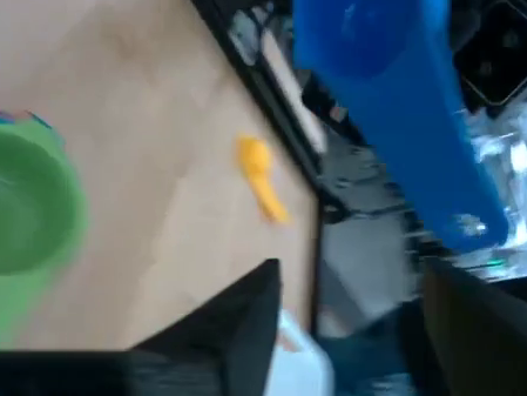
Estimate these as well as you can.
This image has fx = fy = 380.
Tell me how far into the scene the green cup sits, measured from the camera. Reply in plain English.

Depth: 16.5 cm.

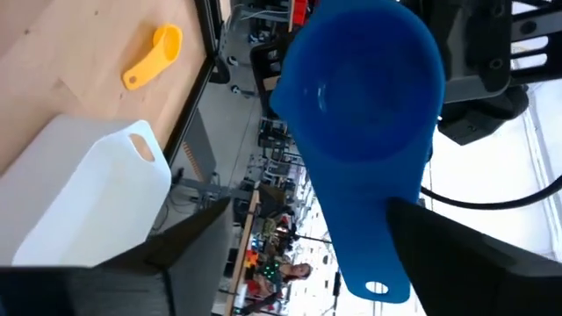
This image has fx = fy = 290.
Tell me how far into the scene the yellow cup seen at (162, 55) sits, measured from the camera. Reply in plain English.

Depth: 40.1 cm.

